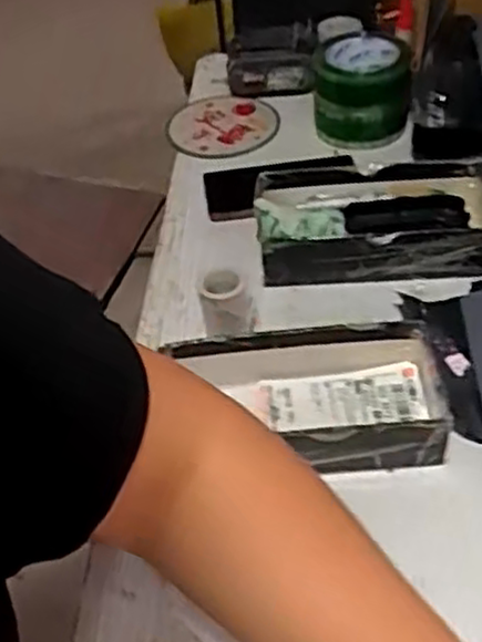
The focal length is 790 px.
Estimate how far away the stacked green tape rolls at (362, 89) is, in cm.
89.8
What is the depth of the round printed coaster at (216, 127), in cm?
95.1
